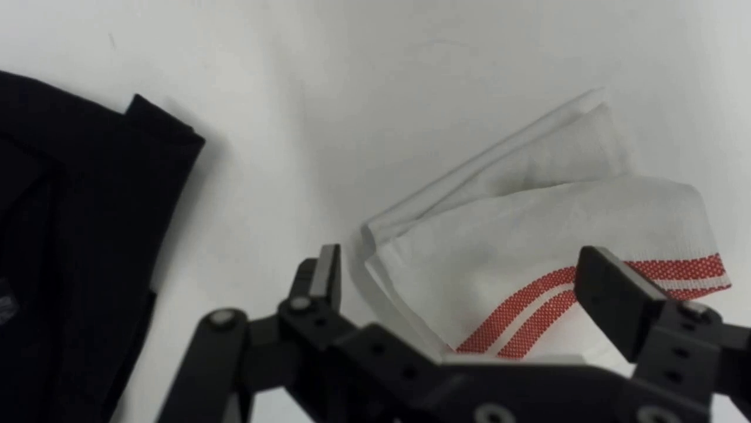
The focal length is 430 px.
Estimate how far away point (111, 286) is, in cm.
22.2
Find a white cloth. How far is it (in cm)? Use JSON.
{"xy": [478, 241], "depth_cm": 21.0}
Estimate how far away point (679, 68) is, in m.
0.23
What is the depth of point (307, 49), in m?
0.22
